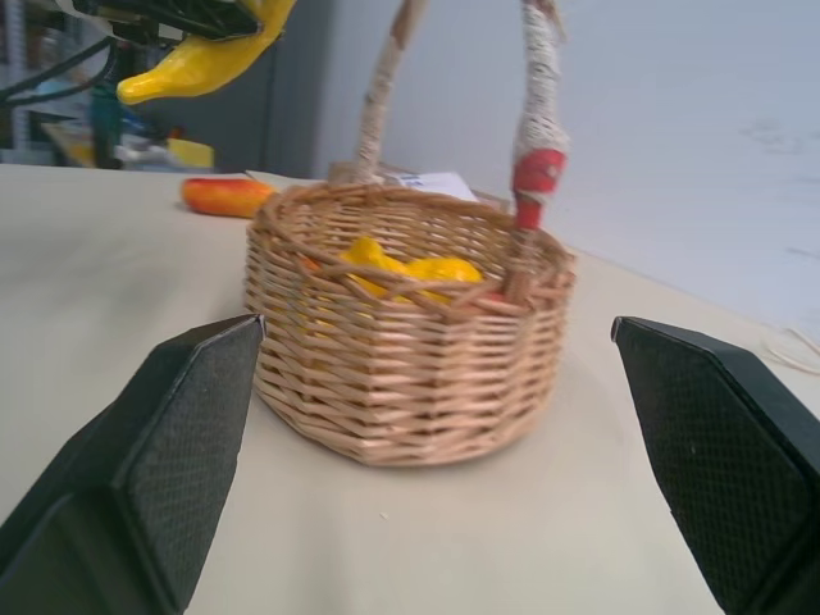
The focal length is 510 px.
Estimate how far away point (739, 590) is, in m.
0.064
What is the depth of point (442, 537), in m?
0.226
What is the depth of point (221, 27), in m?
0.237
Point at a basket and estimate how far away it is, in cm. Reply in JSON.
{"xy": [419, 372], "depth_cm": 22.5}
